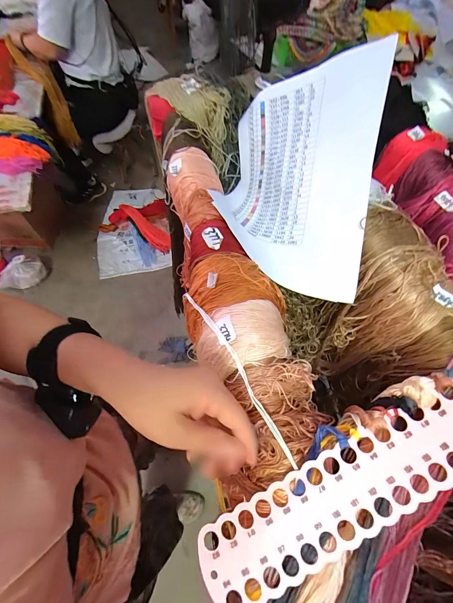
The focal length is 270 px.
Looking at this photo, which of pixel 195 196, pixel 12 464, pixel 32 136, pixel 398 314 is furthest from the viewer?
pixel 32 136

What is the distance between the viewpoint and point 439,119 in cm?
122.1

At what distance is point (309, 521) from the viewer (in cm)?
20.1

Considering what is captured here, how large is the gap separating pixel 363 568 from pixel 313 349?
0.223 meters

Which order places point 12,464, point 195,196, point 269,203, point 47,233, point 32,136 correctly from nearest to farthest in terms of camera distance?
point 12,464, point 195,196, point 269,203, point 32,136, point 47,233

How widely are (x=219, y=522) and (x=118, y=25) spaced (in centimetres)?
238.1

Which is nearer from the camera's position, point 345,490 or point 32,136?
point 345,490

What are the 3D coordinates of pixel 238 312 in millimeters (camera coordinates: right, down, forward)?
(12, 12, 275)

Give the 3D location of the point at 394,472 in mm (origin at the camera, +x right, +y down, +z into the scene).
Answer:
(125, 128, 201)

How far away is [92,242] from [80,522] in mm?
1510

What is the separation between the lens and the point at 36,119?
3.632ft

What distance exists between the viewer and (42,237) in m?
1.452

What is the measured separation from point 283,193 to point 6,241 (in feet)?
5.580

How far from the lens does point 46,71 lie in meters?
1.279

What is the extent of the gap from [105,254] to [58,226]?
0.270 metres

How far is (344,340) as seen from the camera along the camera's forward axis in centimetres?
33.5

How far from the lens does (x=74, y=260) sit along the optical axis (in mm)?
1518

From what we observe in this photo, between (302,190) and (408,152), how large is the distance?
0.699ft

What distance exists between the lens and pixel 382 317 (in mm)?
279

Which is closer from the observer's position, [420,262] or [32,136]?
[420,262]

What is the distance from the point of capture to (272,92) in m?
0.364

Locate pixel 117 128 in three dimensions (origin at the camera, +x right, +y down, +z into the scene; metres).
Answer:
(-0.553, -0.882, 1.371)
